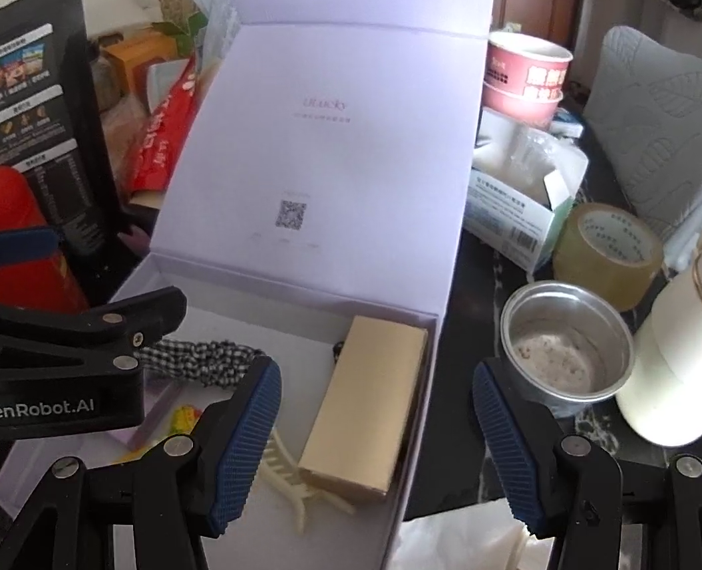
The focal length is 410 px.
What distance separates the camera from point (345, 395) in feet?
0.689

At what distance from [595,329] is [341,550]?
0.748 feet

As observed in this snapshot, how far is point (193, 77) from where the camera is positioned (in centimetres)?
32.6

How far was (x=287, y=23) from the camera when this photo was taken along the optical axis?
306mm

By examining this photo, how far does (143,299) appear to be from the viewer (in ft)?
0.453

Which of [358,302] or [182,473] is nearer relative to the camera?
[182,473]

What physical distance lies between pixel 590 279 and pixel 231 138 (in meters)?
0.322

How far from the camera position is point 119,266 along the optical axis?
1.196ft

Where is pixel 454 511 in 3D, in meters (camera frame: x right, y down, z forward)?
(0.059, 0.135, 0.210)

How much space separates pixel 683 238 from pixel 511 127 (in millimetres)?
264

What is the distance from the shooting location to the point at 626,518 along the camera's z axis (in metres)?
0.060

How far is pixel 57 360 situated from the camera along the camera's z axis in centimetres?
8.9

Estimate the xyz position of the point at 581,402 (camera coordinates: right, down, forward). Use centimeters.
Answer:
(13.2, 7.0, 20.3)

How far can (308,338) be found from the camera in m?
0.302

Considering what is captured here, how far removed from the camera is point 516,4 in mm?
2734

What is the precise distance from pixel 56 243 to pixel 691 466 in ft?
0.908

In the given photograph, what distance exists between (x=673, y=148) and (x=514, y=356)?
43.0cm

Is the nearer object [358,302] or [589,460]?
[589,460]

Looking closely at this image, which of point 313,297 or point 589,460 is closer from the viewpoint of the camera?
point 589,460

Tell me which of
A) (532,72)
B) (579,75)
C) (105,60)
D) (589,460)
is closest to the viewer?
(589,460)

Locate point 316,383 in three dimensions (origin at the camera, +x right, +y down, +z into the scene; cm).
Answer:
(-2.4, 6.8, 27.8)

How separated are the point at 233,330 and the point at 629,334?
290mm

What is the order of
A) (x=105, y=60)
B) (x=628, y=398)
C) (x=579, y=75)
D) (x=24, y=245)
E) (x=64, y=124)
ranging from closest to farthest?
(x=24, y=245)
(x=628, y=398)
(x=64, y=124)
(x=105, y=60)
(x=579, y=75)
